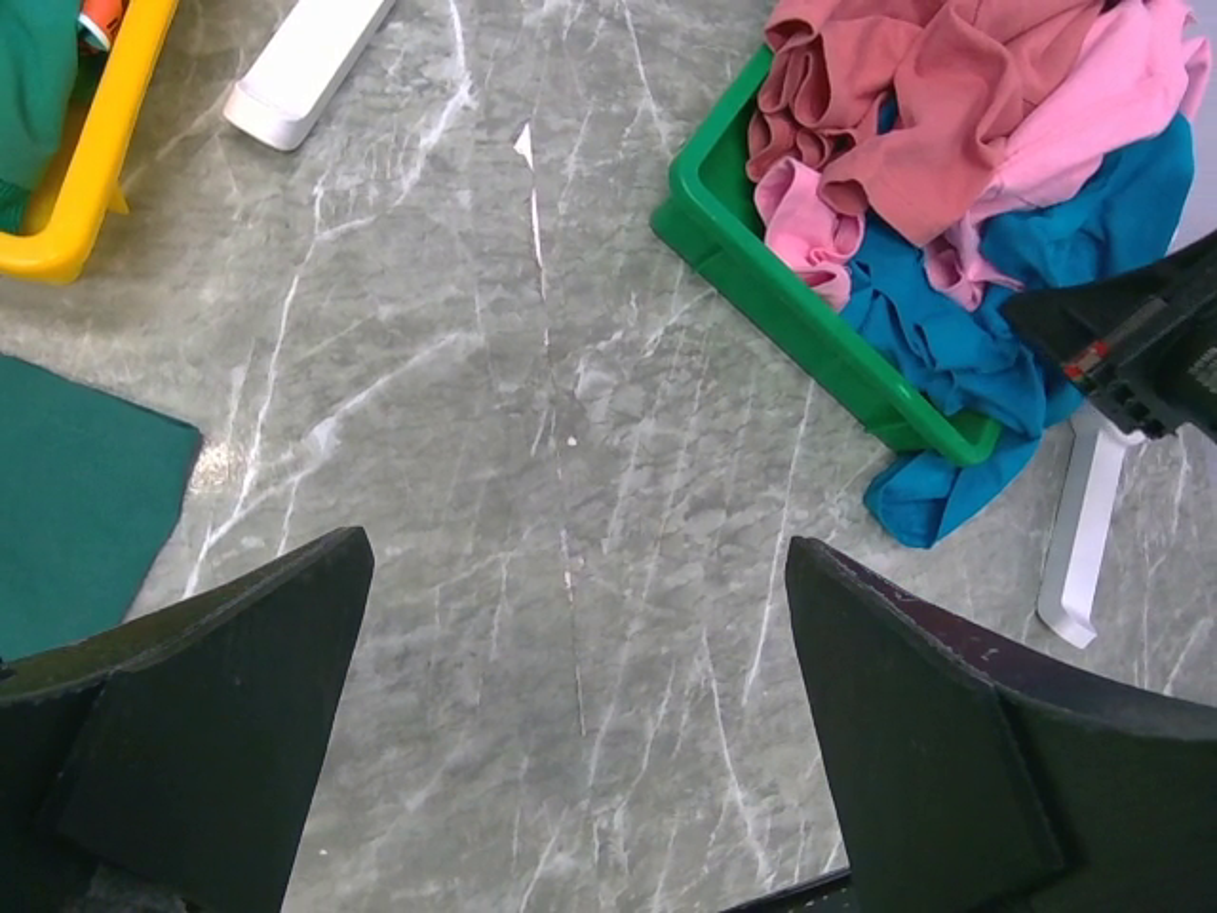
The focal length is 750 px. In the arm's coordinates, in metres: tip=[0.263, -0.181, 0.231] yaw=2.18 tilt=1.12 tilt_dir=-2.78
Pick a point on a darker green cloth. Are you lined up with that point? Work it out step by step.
Darker green cloth: pixel (96, 466)
Spot straight below the gripper: (383, 573)
Gap right in the image ~ -0.116 m
Gap up in the image ~ 0.038 m
Image right, in the arm's axes = (cos(yaw), sin(yaw)) = (cos(2.18), sin(2.18)) = (-0.572, 0.820)
Image up, in the arm's axes = (-sin(yaw), cos(yaw)) = (-0.820, -0.572)
Move = gap right * image right + gap up * image up = -0.116 * (-0.572, 0.820) + 0.038 * (-0.820, -0.572) = (0.035, -0.117) m
New position = tip + move = (0.263, -0.181) + (0.035, -0.117) = (0.298, -0.298) m
Distance to move = sqrt(0.035**2 + (-0.117)**2) = 0.122 m
Lined up (within 0.02 m)? 0.122 >= 0.02, so no
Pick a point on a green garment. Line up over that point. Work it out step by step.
Green garment: pixel (35, 33)
Spot straight below the gripper: (383, 573)
Gap right in the image ~ -0.142 m
Gap up in the image ~ 0.184 m
Image right, in the arm's axes = (cos(yaw), sin(yaw)) = (cos(2.18), sin(2.18)) = (-0.572, 0.820)
Image up, in the arm's axes = (-sin(yaw), cos(yaw)) = (-0.820, -0.572)
Move = gap right * image right + gap up * image up = -0.142 * (-0.572, 0.820) + 0.184 * (-0.820, -0.572) = (-0.070, -0.222) m
New position = tip + move = (0.263, -0.181) + (-0.070, -0.222) = (0.193, -0.403) m
Distance to move = sqrt((-0.070)**2 + (-0.222)**2) = 0.233 m
Lined up already (within 0.02 m)? 0.233 >= 0.02, so no
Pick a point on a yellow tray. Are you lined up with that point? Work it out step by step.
Yellow tray: pixel (65, 213)
Spot straight below the gripper: (383, 573)
Gap right in the image ~ -0.126 m
Gap up in the image ~ 0.117 m
Image right, in the arm's axes = (cos(yaw), sin(yaw)) = (cos(2.18), sin(2.18)) = (-0.572, 0.820)
Image up, in the arm's axes = (-sin(yaw), cos(yaw)) = (-0.820, -0.572)
Move = gap right * image right + gap up * image up = -0.126 * (-0.572, 0.820) + 0.117 * (-0.820, -0.572) = (-0.024, -0.170) m
New position = tip + move = (0.263, -0.181) + (-0.024, -0.170) = (0.239, -0.351) m
Distance to move = sqrt((-0.024)**2 + (-0.170)**2) = 0.172 m
Lined up (within 0.02 m)? 0.172 >= 0.02, so no
